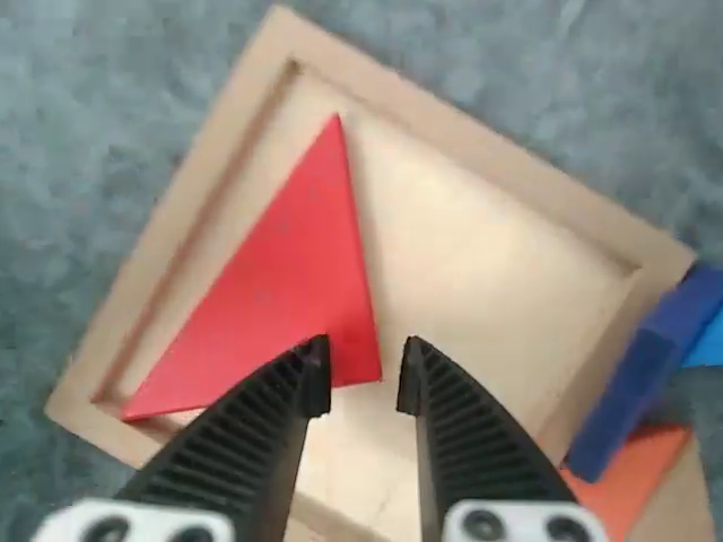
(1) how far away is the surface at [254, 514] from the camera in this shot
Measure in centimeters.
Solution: about 7.6 cm
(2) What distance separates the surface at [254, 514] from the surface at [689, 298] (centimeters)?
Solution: about 11.4 cm
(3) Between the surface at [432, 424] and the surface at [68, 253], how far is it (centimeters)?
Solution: about 11.3 cm
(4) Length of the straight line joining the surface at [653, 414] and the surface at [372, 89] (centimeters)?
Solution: about 11.8 cm
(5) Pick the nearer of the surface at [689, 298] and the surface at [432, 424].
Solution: the surface at [432, 424]
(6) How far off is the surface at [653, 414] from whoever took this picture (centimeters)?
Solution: about 14.3 cm
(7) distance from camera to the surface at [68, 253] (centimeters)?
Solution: about 14.6 cm
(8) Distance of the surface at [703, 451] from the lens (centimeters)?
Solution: about 14.3 cm
